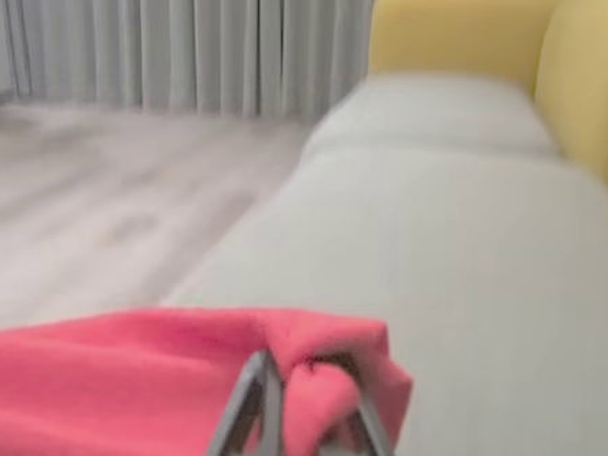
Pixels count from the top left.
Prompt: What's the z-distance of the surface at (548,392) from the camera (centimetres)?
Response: About 50.3 cm from the camera.

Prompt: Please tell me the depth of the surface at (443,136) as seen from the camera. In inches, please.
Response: Close to 58.0 in.

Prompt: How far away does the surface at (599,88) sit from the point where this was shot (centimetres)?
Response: Somewhere near 142.1 cm.

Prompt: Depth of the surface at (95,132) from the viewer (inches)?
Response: Its depth is about 118.5 in.

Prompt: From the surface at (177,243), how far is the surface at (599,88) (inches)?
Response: Close to 41.2 in.

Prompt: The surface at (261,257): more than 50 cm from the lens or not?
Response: yes

